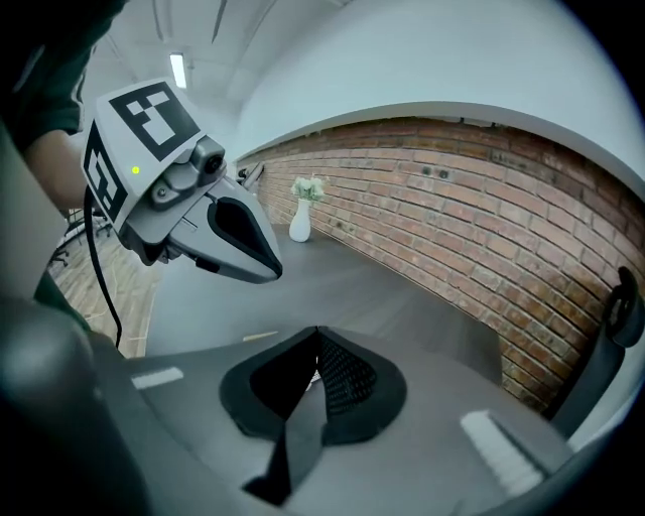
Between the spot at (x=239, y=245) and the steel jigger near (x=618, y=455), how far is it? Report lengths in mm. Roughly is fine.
no steel jigger in this image
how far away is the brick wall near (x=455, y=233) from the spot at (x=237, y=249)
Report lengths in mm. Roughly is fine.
about 621 mm
